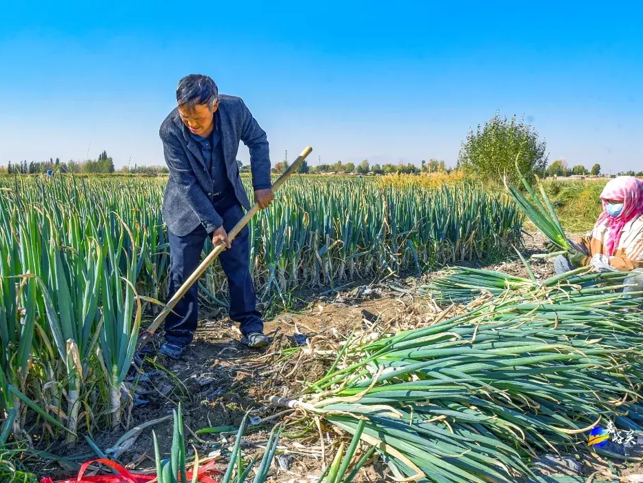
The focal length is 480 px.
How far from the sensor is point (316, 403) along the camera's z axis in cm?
182

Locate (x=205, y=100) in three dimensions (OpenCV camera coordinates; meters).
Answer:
(-0.58, -0.71, 2.38)

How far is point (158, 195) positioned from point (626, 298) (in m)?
4.01

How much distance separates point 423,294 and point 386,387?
2.19 metres

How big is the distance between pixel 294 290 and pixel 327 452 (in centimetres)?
242

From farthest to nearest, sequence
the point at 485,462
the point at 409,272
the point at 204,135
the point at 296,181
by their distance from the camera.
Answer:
the point at 296,181, the point at 409,272, the point at 204,135, the point at 485,462

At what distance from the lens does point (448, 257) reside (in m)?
5.60

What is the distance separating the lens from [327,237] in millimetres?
4243

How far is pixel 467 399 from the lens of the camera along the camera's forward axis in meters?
1.60

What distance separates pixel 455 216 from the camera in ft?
17.7

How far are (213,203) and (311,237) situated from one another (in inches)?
58.5

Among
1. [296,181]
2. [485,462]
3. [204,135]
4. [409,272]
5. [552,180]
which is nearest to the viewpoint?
[485,462]

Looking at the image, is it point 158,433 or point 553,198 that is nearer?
point 158,433

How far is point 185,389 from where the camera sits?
7.44 feet

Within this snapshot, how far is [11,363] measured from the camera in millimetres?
1662

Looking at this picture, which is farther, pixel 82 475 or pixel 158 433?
pixel 158 433

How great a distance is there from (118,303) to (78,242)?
36 cm

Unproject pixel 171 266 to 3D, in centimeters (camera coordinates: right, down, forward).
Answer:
(-91, 15, 289)

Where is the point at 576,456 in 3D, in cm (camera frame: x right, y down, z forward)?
(96, 81, 181)

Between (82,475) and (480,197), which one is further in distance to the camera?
(480,197)

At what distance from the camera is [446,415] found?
1.57 metres

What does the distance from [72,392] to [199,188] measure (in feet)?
4.30

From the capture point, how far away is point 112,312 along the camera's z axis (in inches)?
72.6
